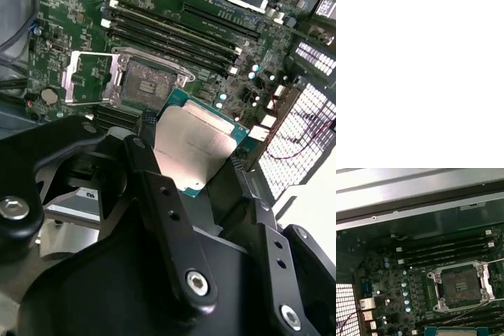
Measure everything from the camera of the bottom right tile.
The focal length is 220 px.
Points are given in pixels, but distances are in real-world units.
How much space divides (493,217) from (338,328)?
0.853 ft

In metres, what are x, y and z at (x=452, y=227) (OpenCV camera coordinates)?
(0.051, -0.038, 0.344)

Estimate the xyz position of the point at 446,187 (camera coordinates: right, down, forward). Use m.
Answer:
(0.048, -0.118, 0.407)

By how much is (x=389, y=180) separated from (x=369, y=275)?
18.0 centimetres

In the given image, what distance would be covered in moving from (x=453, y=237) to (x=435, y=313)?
13.0 cm

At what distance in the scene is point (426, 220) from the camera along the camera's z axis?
0.967 ft

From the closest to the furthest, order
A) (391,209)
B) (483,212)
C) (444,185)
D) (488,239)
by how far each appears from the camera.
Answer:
(391,209) < (483,212) < (488,239) < (444,185)

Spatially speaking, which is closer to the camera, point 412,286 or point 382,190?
point 412,286

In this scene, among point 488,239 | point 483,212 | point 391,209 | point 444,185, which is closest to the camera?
point 391,209

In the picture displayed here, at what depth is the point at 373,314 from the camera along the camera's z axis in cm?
34.6

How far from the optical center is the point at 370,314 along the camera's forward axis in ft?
1.122

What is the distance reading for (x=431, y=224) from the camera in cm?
32.0

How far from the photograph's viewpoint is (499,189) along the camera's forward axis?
0.719ft

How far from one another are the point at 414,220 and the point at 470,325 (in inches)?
7.53

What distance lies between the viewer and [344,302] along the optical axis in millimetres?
307

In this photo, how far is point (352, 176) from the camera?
43.2 cm

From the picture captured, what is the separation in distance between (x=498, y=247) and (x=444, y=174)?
16.8cm

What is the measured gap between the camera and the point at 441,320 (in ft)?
1.149

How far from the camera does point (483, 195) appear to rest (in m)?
0.221

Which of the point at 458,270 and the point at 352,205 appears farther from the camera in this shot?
the point at 352,205

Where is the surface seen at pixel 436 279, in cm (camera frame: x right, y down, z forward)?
(2.7, 4.6, 36.0)

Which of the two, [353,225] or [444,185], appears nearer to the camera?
[353,225]

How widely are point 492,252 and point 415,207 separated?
184 millimetres
